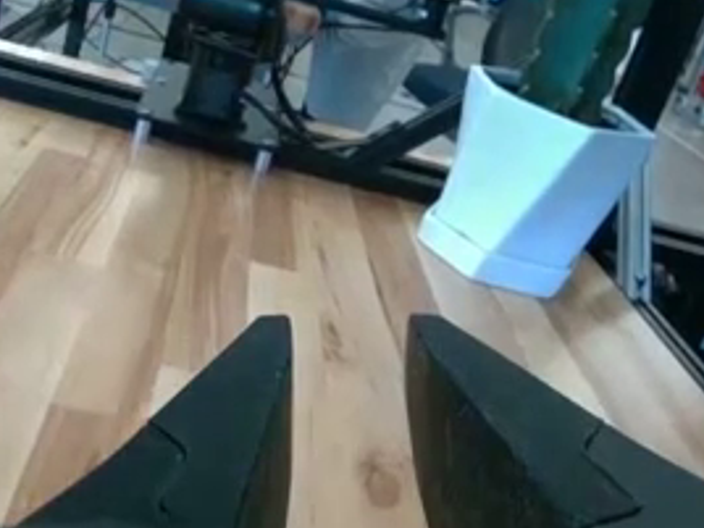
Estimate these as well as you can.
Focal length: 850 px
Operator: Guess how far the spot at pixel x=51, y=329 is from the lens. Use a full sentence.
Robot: As far as I can tell, the spot at pixel x=51, y=329 is 0.42 metres from the camera.
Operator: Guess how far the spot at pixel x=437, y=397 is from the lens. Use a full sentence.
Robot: As far as I can tell, the spot at pixel x=437, y=397 is 0.09 metres from the camera.
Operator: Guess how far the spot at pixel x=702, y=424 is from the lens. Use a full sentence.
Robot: As far as I can tell, the spot at pixel x=702, y=424 is 0.55 metres from the camera.
